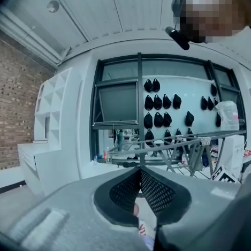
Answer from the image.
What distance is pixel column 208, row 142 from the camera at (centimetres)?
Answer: 37.4 centimetres.
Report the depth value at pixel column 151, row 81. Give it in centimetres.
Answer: 135.1 centimetres.
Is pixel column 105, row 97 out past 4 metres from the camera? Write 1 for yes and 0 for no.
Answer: 0
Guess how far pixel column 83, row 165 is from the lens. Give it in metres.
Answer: 1.233 metres.
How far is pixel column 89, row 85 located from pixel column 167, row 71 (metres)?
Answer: 1.625 metres.
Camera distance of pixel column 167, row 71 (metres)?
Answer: 1.384 metres.
